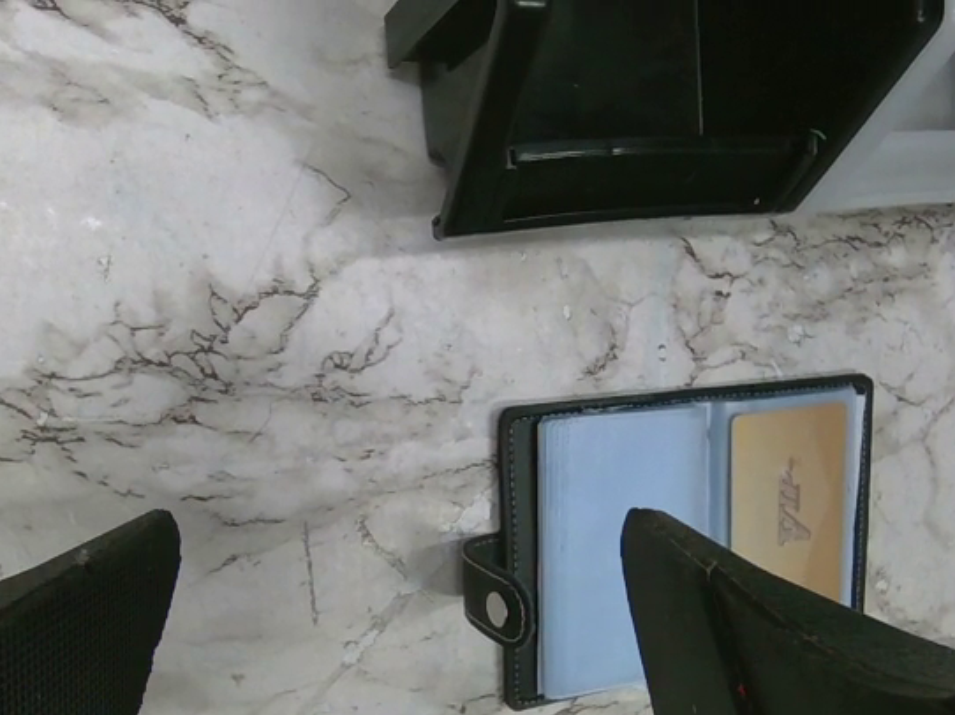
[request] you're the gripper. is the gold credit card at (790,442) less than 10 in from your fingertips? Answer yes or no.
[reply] yes
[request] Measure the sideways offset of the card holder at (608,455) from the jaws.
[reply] 0.064 m right
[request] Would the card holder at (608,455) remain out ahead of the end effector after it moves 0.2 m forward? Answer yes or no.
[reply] no
